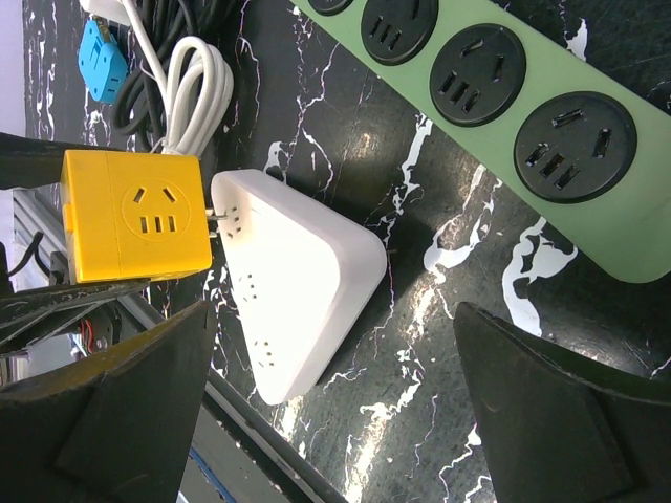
I need the yellow plug at the green power strip. Do I move it left or right in the picture? -> right
The green power strip doesn't move. Which way, right or left, does the white triangular socket adapter need to travel in the image to reach it? -> right
versus the white triangular socket adapter, is the green power strip farther or closer in camera depth? -> closer
